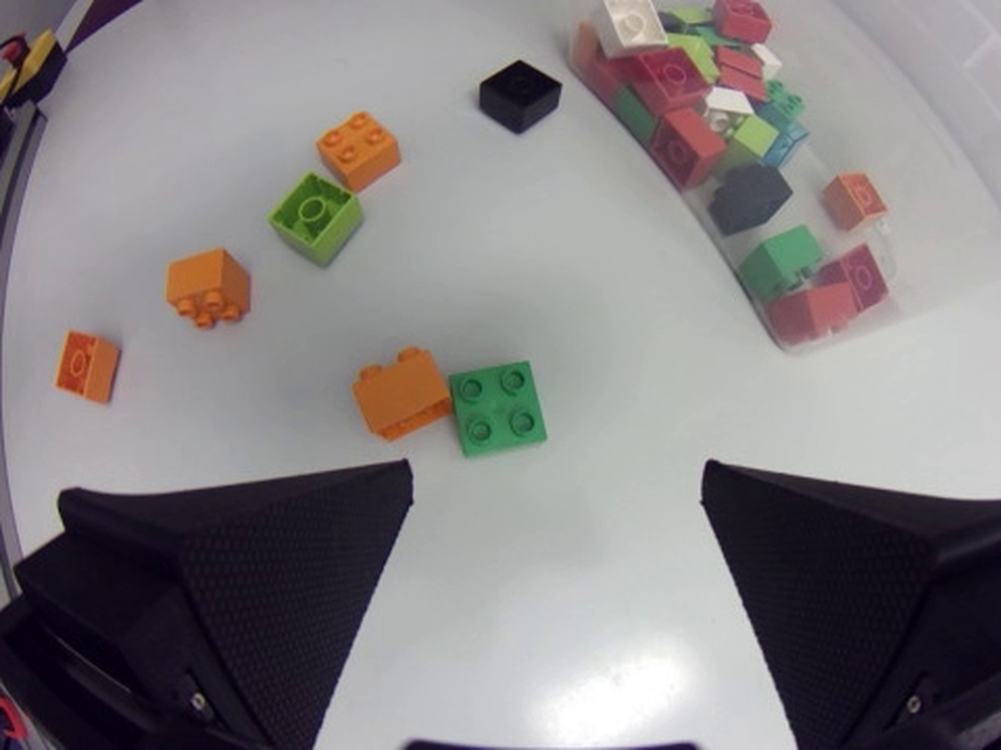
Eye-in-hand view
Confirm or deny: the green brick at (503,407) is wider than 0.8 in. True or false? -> True
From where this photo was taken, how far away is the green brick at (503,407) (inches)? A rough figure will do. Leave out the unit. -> 7
